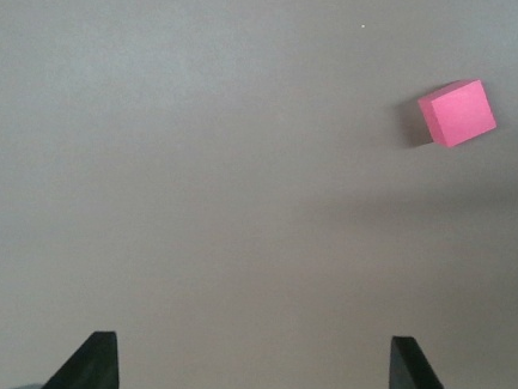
**Give me the in-plane correction for aiming the gripper at the red cube at (457, 111).
A. right 8.2 inches, down 4.5 inches B. right 8.2 inches, up 4.5 inches C. left 8.2 inches, down 4.5 inches D. left 8.2 inches, up 4.5 inches**
B

**How far forward along the approach axis does the red cube at (457, 111) sit relative to the gripper's fingertips?
A. 7.0 inches B. 3.3 inches C. 14.7 inches**
C

